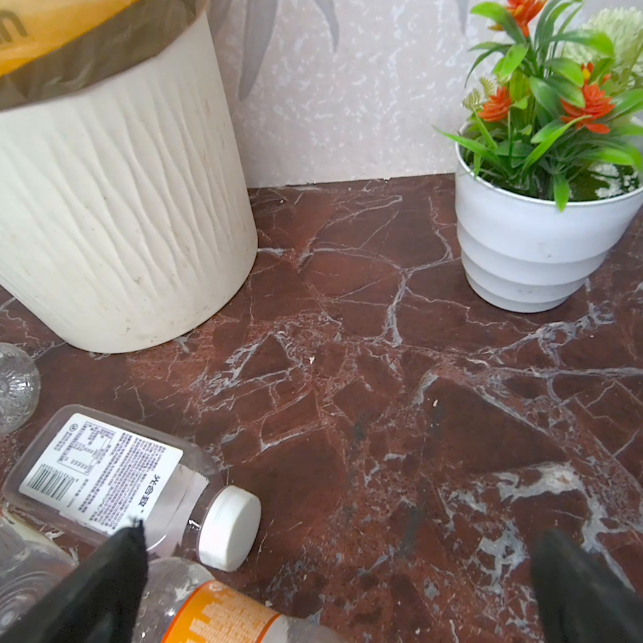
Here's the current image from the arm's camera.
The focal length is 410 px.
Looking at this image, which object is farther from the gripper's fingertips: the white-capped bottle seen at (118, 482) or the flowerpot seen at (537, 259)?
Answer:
The flowerpot
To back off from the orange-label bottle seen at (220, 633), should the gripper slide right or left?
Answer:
Right
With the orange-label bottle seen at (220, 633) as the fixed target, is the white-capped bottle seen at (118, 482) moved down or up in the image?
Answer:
Down
